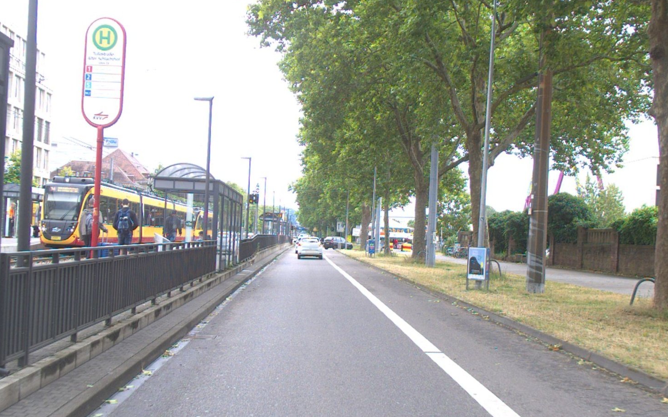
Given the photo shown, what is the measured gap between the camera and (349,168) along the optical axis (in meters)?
57.4

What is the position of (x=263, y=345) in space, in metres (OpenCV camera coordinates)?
(-1.02, 1.91, 10.69)

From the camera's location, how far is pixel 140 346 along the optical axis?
9.22m

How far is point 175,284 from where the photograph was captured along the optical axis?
13920mm

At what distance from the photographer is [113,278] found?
9180mm

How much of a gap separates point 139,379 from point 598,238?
119 ft

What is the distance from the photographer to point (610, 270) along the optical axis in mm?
37941

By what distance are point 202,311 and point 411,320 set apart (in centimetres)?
396

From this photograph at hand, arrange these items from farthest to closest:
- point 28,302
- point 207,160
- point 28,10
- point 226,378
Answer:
point 207,160 > point 226,378 > point 28,10 > point 28,302

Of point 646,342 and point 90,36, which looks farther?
point 646,342

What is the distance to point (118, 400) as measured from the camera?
6810mm

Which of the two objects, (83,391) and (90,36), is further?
(90,36)

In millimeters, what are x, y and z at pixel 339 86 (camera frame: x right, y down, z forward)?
(191, -4509, 28772)

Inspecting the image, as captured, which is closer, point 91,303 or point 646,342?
point 91,303

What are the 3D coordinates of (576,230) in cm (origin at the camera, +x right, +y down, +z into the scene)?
(1390, 122, 4260)

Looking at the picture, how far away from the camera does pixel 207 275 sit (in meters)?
18.6

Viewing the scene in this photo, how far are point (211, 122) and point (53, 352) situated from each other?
13216 mm

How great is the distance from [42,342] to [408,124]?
36.6m

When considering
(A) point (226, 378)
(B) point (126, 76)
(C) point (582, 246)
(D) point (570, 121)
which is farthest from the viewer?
(C) point (582, 246)

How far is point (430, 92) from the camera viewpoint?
33.6 metres

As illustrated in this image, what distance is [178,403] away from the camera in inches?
265

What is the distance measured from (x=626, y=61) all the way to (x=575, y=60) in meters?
1.93

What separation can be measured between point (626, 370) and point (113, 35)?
24.5 feet
